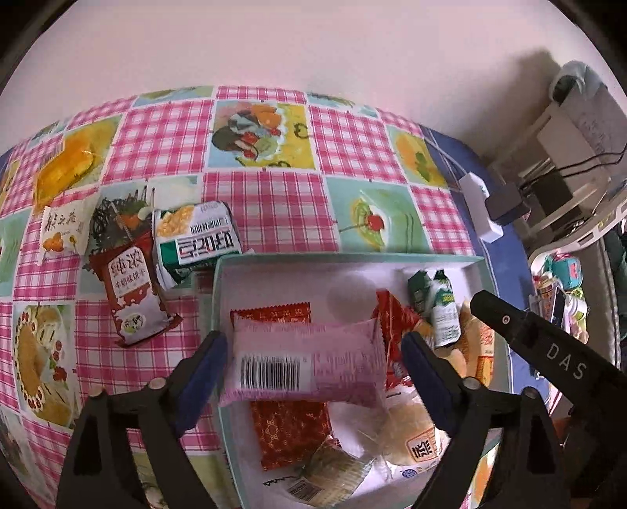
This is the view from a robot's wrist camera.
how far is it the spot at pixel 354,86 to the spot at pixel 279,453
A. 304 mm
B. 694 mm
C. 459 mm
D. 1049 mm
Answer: C
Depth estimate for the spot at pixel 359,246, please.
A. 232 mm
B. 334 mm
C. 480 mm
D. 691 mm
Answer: A
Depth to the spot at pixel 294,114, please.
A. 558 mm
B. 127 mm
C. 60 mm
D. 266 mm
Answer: D
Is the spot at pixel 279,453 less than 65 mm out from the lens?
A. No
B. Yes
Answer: A
